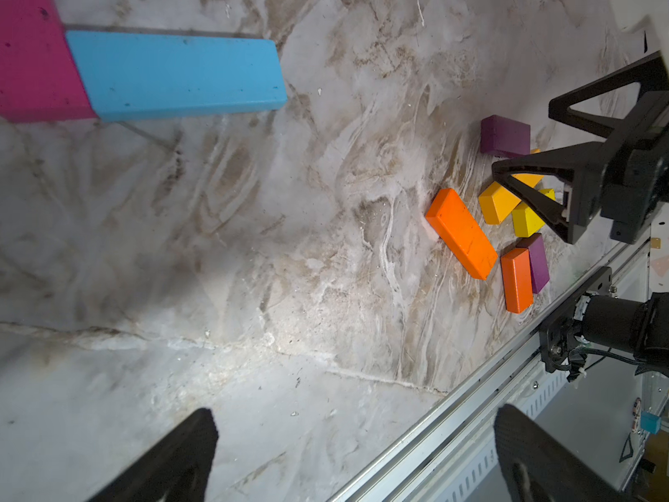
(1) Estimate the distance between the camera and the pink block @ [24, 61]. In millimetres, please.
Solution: 119 millimetres
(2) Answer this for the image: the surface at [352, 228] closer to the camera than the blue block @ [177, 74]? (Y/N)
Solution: N
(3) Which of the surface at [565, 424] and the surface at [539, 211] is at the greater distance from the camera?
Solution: The surface at [565, 424]
